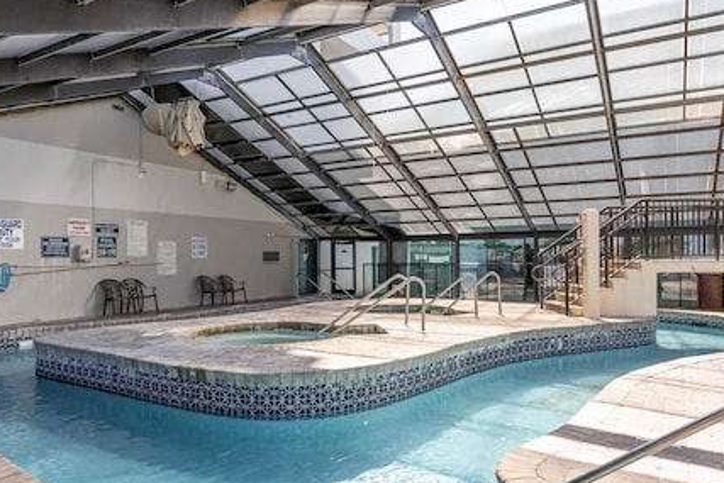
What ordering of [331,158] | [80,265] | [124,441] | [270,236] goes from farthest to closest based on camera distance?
[270,236] → [331,158] → [80,265] → [124,441]

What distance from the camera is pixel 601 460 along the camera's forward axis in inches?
116

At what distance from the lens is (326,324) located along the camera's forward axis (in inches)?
327

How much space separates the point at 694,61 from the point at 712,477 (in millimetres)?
7818

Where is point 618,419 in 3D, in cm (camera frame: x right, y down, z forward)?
(173, 120, 373)

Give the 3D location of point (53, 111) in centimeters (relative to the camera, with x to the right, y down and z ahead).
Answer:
(-590, -249, 1062)

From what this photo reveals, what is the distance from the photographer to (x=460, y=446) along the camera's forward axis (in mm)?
4485

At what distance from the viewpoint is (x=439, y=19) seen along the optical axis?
27.8 ft

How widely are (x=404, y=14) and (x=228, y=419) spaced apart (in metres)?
6.07

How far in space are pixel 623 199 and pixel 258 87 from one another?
799cm

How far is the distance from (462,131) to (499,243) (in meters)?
4.74

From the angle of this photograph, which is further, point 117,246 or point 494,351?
point 117,246

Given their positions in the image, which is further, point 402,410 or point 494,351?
point 494,351

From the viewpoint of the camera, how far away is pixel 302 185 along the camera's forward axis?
14506mm

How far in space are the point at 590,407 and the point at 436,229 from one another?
37.6ft

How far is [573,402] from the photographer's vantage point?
18.7 ft

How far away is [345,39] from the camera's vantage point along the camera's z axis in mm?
9217

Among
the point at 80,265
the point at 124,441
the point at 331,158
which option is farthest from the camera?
the point at 331,158

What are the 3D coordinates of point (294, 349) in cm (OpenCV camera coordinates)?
(-76, 122, 617)

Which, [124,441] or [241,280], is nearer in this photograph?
[124,441]

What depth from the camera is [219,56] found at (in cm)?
838

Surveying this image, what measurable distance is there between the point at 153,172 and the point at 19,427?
27.6 feet

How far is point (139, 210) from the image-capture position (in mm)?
12123
